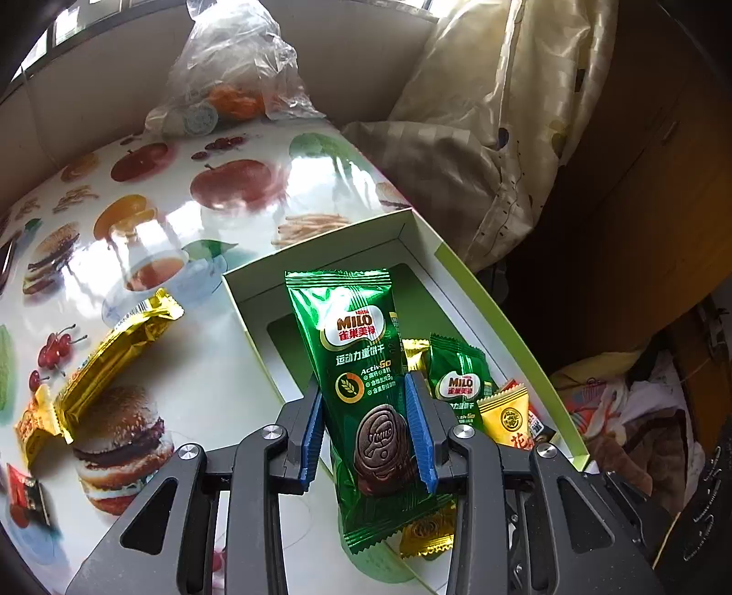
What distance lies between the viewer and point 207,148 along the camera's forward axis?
0.252 metres

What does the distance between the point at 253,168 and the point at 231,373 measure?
207 mm

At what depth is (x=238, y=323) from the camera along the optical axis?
0.169m

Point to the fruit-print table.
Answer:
(206, 206)

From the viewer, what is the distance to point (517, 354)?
176mm

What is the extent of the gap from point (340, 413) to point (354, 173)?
25.0cm

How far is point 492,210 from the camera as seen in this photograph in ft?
1.558

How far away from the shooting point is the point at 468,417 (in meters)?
0.150

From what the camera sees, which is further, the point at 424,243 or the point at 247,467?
the point at 424,243

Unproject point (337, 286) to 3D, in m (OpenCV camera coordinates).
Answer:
(-0.012, -0.010, 0.126)

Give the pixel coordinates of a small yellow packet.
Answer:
[34, 421]

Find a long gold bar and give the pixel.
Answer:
[119, 348]

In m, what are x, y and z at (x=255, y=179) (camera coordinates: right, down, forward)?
(-0.106, -0.125, 0.239)

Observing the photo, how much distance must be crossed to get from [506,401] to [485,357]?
0.060 metres

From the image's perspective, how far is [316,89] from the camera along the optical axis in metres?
0.401

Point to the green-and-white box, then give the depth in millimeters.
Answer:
(503, 321), 177 millimeters

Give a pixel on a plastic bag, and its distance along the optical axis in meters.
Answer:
(234, 83), 0.222 meters

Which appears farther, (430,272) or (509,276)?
(509,276)

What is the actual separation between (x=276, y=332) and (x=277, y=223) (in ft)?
0.323

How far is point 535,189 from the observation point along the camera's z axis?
43.3cm

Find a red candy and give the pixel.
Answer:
(23, 492)

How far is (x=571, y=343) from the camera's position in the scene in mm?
687
